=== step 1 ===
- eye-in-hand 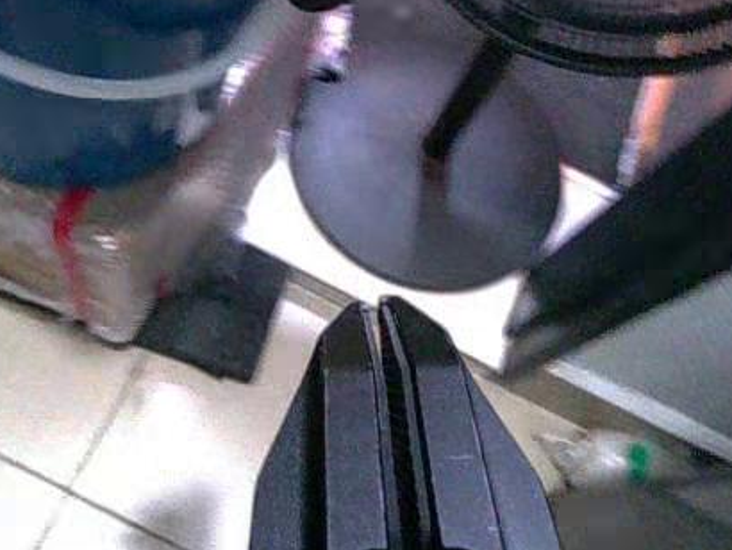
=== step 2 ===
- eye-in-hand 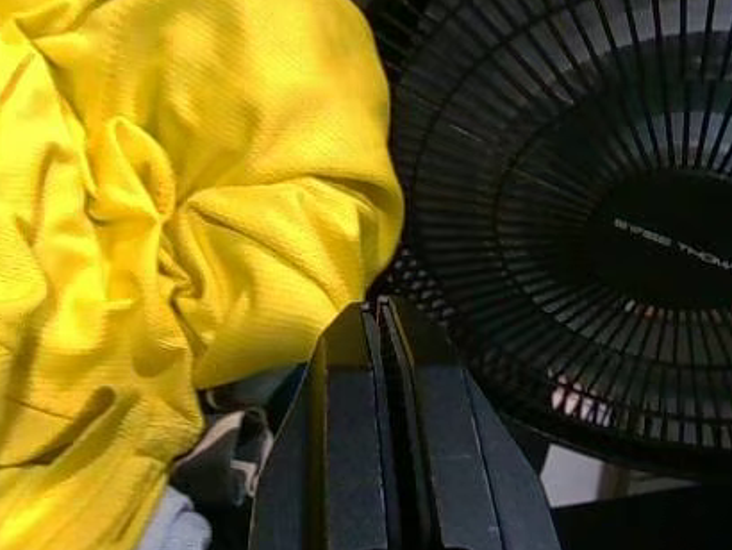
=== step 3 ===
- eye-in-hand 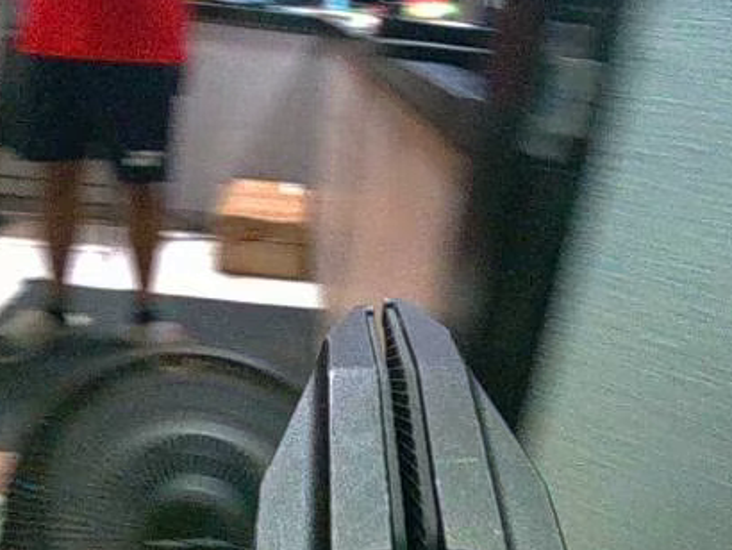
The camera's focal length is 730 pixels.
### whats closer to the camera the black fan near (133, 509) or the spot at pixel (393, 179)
Between the black fan near (133, 509) and the spot at pixel (393, 179), the one closer to the camera is the black fan near (133, 509).

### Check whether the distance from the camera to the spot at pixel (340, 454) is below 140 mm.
yep

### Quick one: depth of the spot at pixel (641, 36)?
The spot at pixel (641, 36) appears at a camera distance of 335 mm.

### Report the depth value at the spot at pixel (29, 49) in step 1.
The spot at pixel (29, 49) in step 1 is at a depth of 335 mm.

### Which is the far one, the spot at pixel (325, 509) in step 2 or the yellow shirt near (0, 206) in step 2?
Depth comparison of the spot at pixel (325, 509) in step 2 and the yellow shirt near (0, 206) in step 2: the farther is the yellow shirt near (0, 206) in step 2.

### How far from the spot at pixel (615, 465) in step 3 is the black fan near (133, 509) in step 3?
The distance from the black fan near (133, 509) in step 3 to the spot at pixel (615, 465) in step 3 is 383 mm.

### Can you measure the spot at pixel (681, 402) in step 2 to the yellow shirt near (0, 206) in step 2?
The yellow shirt near (0, 206) in step 2 lies at a distance from the spot at pixel (681, 402) in step 2 of about 347 mm.

